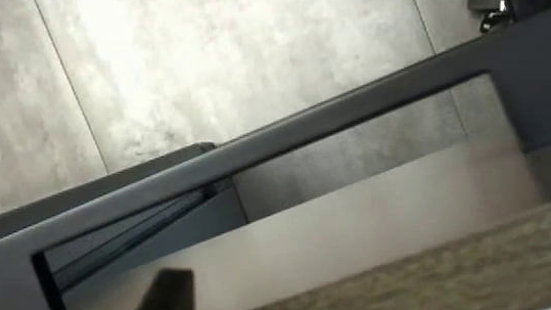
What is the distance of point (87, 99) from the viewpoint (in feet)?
3.270

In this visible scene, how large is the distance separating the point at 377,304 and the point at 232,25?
0.835 meters

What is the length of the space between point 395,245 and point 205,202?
27.58 inches

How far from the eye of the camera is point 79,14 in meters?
0.987

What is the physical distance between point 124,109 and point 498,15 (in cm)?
47.5

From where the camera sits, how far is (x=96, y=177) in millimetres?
1006

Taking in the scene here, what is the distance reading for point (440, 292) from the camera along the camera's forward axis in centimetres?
14.2

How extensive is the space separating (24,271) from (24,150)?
2.748ft

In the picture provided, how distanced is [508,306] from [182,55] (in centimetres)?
85.9

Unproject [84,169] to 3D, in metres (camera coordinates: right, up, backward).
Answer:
(-0.259, -0.020, -1.007)

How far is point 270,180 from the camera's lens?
965 millimetres

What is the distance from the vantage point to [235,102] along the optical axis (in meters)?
0.963

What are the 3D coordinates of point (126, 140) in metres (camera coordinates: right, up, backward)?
(-0.199, 0.018, -0.993)

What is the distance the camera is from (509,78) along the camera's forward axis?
0.661 feet

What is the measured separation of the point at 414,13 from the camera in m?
0.916

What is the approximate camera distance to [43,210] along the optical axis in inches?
20.15

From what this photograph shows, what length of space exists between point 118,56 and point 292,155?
0.263 m

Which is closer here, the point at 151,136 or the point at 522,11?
the point at 522,11

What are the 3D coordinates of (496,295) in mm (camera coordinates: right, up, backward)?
(41, -26, -141)
